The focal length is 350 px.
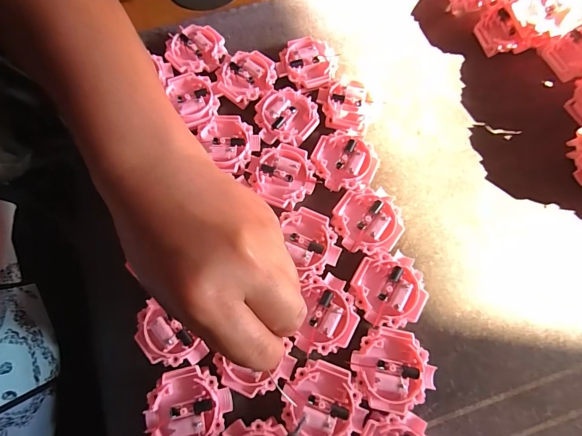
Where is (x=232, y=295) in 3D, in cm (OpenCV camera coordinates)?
(-2.6, 3.4, 15.5)

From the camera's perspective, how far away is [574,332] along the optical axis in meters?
0.26

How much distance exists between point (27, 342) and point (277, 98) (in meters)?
0.28

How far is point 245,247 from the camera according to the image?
157 millimetres

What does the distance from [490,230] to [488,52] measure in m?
0.17

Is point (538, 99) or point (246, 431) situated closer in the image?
point (246, 431)

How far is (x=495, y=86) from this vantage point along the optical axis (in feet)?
1.08

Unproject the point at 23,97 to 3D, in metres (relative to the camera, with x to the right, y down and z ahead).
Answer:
(-0.634, -0.285, 0.822)

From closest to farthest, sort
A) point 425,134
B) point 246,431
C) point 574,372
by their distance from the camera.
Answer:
point 246,431, point 574,372, point 425,134

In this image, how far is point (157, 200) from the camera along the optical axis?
0.558ft

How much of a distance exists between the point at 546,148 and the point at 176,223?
0.32m

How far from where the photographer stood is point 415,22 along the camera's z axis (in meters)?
0.35

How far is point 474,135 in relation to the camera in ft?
1.03

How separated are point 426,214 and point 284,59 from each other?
0.19m

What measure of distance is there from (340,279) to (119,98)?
0.18m

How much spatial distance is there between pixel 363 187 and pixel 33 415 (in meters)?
0.29

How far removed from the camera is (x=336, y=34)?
0.34m

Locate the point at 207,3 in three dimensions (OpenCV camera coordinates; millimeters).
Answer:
(-88, -225, 367)

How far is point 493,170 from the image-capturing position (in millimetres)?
303

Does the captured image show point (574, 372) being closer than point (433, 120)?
Yes

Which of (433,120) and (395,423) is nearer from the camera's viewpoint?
(395,423)

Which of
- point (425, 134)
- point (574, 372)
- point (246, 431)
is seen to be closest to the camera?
point (246, 431)

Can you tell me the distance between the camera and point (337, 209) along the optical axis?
0.28 metres
